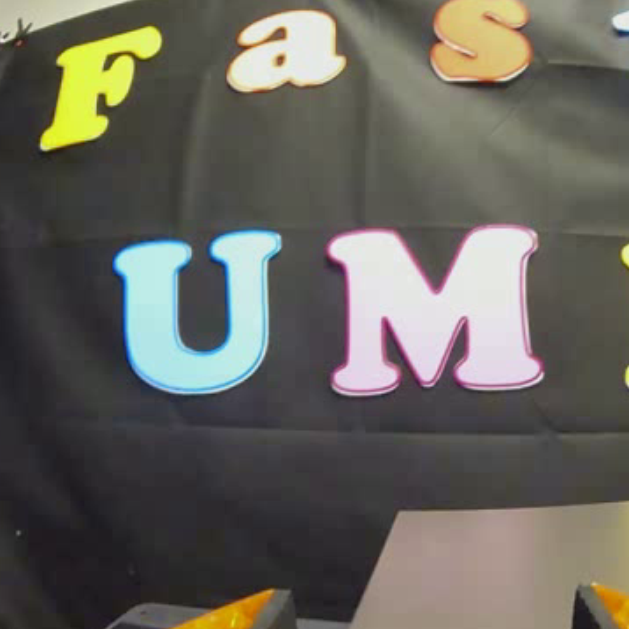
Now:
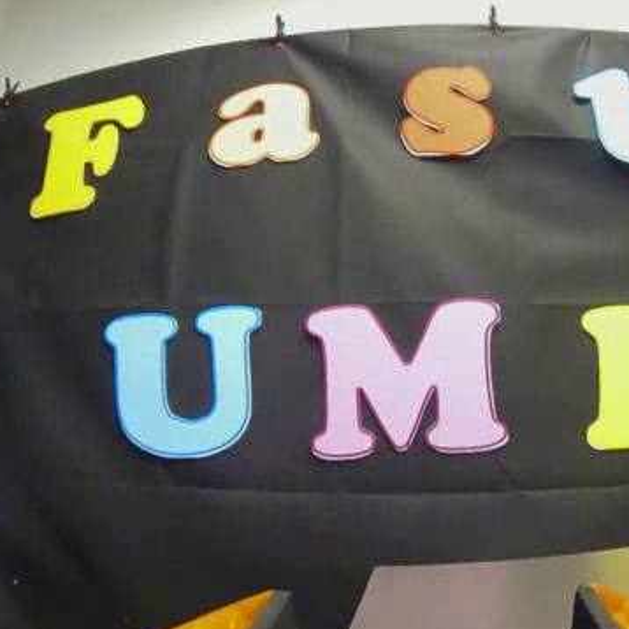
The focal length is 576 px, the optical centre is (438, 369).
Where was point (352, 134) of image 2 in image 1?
[379, 59]
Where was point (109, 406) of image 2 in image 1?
[118, 340]
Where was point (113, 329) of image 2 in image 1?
[123, 258]
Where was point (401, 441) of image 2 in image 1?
[428, 376]
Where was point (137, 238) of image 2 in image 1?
[151, 165]
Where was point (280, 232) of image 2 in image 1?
[302, 156]
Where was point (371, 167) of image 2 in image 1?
[400, 91]
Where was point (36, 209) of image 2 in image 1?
[45, 142]
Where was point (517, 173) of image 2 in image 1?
[554, 101]
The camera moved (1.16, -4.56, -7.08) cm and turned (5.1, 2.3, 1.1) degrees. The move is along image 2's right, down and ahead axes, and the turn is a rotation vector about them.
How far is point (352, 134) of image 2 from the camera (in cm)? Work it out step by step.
Match in image 1: (379, 59)
Lens distortion: too large to triangulate
Depth by eye ≈ 107.7 cm
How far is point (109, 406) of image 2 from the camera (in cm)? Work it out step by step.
Match in image 1: (118, 340)
Lens distortion: too large to triangulate
Depth by eye ≈ 100.3 cm
